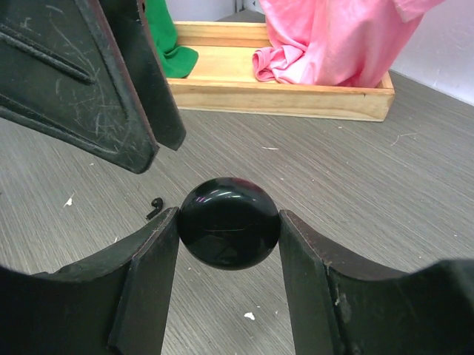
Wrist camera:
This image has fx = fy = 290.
### teleop here, will the glossy black round charging case fit between the pads at 2 cm open?
Nope

### Given the wooden stand and the black earbud, return the one farther from the camera.
Farther: the wooden stand

### Distance of the glossy black round charging case at (229, 206) relative to the wooden stand at (297, 100) (cm)?
That's roughly 37.4 cm.

### What is the distance between the camera and the glossy black round charging case (cm)?
Around 12.6 cm.

